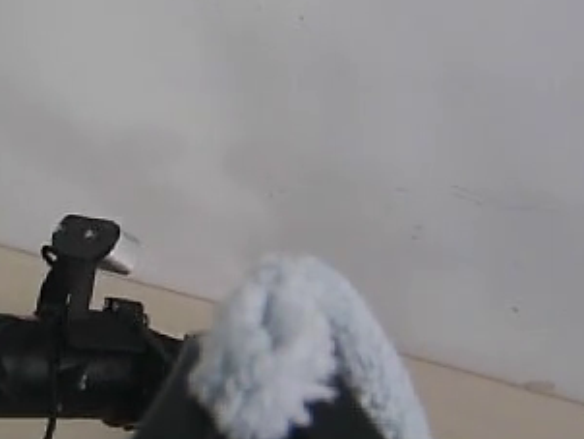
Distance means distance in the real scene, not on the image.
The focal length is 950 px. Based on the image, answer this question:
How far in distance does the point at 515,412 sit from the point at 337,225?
0.561 ft

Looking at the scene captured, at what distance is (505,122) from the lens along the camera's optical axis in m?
0.549

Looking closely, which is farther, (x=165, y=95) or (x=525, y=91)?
(x=165, y=95)

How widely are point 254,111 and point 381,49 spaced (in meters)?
0.114

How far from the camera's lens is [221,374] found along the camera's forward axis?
0.101 m

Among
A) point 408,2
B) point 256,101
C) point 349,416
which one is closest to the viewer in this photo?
point 349,416

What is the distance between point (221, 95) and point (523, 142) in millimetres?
204

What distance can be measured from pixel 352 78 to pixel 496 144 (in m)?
0.094

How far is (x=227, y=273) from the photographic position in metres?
0.761

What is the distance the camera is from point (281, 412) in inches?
3.76

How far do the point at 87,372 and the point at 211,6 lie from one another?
0.798 feet

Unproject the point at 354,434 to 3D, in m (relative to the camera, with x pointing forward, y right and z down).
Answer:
(0.093, 0.006, 0.020)

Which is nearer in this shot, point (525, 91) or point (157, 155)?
point (525, 91)

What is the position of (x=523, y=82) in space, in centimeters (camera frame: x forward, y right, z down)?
(52.7, 12.7, -7.6)

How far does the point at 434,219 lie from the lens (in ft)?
2.035

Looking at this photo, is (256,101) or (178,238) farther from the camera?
(178,238)

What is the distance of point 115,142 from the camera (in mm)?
724

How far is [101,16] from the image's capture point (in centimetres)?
64.6

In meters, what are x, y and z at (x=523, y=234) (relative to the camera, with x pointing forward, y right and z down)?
(0.595, 0.142, 0.009)

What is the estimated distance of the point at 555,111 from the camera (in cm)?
52.9

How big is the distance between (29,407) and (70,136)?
1.025ft

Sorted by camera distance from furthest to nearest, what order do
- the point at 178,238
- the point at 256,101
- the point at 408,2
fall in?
1. the point at 178,238
2. the point at 256,101
3. the point at 408,2

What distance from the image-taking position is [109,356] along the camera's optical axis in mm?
501
